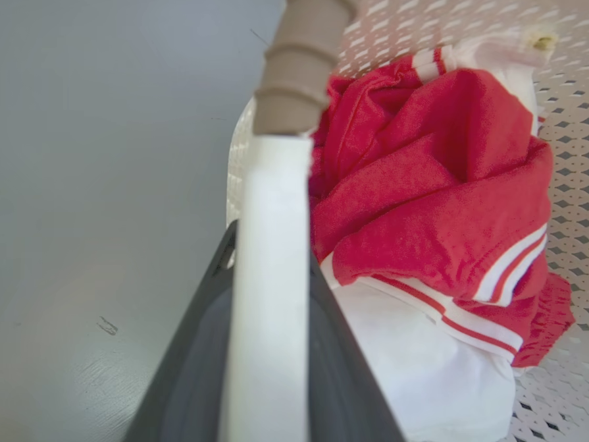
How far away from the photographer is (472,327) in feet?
0.515

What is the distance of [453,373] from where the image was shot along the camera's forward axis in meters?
0.159

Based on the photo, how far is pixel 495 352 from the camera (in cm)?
15.9

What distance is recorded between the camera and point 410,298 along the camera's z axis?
0.147 m

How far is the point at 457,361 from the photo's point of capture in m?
0.159
